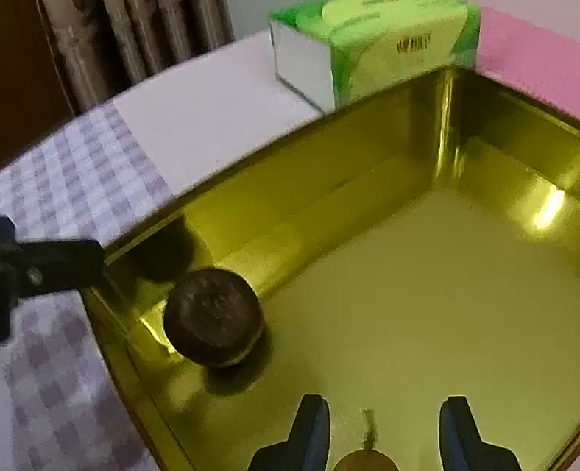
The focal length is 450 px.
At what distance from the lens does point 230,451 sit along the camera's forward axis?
0.163 meters

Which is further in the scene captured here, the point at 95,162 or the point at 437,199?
the point at 95,162

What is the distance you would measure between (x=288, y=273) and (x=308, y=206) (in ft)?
0.148

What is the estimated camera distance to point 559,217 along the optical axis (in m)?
0.209

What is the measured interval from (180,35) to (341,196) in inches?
38.80

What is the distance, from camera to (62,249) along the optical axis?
0.473 ft

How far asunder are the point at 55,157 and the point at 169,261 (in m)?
0.230

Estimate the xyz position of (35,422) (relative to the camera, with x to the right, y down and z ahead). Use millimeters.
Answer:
(-132, 85, 188)

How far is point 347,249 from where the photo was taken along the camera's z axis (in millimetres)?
220

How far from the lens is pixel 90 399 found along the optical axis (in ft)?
0.627

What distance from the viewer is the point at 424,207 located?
0.755 ft

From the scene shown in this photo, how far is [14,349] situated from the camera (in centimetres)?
21.9

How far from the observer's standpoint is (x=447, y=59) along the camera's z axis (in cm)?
31.0

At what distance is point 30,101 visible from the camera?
98.6 centimetres

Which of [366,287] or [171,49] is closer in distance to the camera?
[366,287]

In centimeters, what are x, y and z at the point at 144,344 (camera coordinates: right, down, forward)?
(-7.1, 4.9, 20.4)

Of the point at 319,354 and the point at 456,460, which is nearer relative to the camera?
the point at 456,460

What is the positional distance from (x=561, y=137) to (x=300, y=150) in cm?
13.8

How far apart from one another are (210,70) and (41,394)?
0.315 metres

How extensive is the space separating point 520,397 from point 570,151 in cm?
13.6

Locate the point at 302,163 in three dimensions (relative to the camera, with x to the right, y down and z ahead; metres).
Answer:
(0.006, -0.036, 0.227)

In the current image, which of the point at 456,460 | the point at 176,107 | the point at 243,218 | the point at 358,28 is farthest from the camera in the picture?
the point at 176,107

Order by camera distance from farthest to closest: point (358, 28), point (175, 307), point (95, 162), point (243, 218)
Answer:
point (95, 162)
point (358, 28)
point (243, 218)
point (175, 307)
